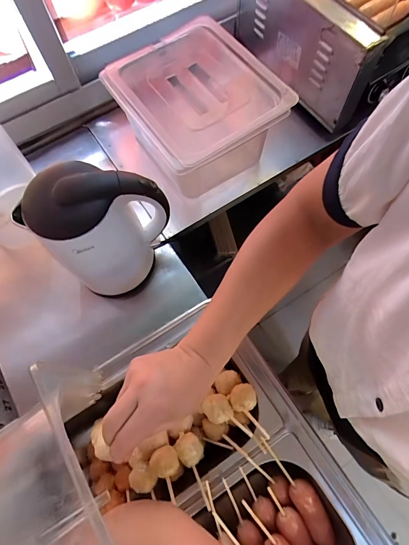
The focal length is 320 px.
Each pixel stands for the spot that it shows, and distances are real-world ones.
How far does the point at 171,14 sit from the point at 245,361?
33.17 inches

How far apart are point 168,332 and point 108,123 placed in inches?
24.24

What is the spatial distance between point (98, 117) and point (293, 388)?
109.1 centimetres

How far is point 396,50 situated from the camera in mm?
704

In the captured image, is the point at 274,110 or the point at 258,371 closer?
the point at 258,371

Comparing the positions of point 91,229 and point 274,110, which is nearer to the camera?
point 91,229

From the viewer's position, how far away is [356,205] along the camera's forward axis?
29.4 cm

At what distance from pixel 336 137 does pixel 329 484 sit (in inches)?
28.20

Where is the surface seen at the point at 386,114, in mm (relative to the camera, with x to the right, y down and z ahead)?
(151, -131, 266)

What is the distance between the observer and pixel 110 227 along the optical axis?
50.9 centimetres

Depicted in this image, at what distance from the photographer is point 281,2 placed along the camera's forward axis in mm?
748

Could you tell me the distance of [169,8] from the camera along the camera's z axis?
773 millimetres

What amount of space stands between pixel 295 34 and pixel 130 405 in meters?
0.95

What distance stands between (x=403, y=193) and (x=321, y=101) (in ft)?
1.94

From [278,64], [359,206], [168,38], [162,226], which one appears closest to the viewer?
[359,206]

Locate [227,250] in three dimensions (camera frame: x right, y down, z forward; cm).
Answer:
(7.3, -6.8, 100.4)

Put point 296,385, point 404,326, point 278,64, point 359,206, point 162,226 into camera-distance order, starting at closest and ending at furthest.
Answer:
point 404,326 → point 359,206 → point 162,226 → point 278,64 → point 296,385

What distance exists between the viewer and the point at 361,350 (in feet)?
1.04

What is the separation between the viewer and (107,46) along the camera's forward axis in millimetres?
767

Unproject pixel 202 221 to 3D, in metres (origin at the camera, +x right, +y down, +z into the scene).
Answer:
(-0.005, -0.115, 0.720)

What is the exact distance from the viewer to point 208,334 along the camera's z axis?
1.142 ft

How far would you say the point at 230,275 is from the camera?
14.68 inches
